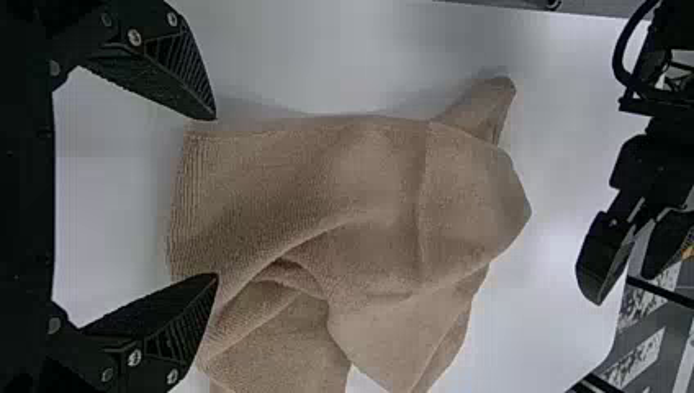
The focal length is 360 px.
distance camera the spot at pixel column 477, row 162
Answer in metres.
0.337
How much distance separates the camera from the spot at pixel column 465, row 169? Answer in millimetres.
334
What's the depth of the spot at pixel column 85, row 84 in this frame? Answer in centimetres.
19.4
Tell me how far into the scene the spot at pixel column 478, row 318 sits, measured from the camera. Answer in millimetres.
434
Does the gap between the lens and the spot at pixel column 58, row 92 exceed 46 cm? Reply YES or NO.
NO
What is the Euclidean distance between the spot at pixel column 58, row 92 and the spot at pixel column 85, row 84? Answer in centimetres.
1.4
